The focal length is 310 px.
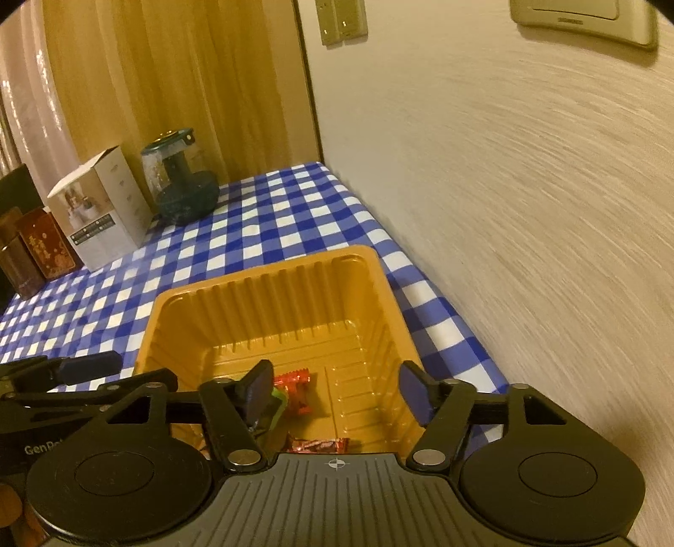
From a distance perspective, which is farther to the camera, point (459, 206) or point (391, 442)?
point (459, 206)

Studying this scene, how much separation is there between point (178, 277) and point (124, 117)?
37.2 centimetres

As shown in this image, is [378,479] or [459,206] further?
[459,206]

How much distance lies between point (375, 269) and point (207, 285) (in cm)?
15.1

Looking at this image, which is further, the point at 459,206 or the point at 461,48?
the point at 459,206

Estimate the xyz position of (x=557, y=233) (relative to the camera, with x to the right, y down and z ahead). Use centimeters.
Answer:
(12.4, -3.2, 14.2)

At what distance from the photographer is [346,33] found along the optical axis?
0.944 ft

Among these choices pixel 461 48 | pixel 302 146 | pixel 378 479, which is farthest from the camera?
pixel 302 146

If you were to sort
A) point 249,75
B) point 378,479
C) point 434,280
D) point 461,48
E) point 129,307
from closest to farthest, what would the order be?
point 378,479, point 461,48, point 434,280, point 129,307, point 249,75

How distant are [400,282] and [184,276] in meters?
0.290

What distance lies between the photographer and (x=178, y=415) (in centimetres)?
7.8

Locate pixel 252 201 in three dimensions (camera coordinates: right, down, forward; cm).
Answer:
(-14.9, -16.1, 53.9)

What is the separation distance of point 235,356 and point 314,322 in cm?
8.4

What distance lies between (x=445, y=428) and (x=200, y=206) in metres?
0.544

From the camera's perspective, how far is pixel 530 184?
0.150m

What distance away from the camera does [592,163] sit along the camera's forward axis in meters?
0.102

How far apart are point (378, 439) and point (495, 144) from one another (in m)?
0.219

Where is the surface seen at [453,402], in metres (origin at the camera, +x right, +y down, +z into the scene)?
(0.032, 0.031, 0.079)

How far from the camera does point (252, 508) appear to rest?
43 millimetres

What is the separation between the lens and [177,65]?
1.378 feet

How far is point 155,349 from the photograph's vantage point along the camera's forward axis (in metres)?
0.233

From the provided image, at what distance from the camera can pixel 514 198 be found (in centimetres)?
16.9

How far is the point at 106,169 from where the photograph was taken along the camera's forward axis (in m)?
0.410
